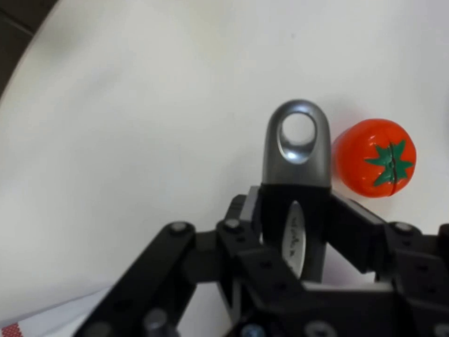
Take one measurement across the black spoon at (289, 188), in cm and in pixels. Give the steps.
Actual size ≈ 3.2 cm
Edges: (260, 186), (330, 192)
Apparent size = √((330 - 260)² + (192 - 186)²) = 70 px
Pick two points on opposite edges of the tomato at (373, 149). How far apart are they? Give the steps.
Actual size ≈ 5.7 cm
Edges: (372, 118), (376, 197)
Apparent size = √((376 - 372)² + (197 - 118)²) = 79 px
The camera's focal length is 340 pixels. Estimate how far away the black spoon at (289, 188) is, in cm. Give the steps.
Distance from the camera = focal length × actual size / apparent size = 340 × 3.2 / 70 = 15.5 cm
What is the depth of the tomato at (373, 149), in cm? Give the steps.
Distance from the camera = focal length × actual size / apparent size = 340 × 5.7 / 79 = 24.5 cm
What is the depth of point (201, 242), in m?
0.12
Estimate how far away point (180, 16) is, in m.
0.24
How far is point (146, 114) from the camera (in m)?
0.25
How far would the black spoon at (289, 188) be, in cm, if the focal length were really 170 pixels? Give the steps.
Distance from the camera = focal length × actual size / apparent size = 170 × 3.2 / 70 = 7.8 cm
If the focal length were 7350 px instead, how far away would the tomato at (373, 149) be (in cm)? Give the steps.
Distance from the camera = focal length × actual size / apparent size = 7350 × 5.7 / 79 = 530.3 cm
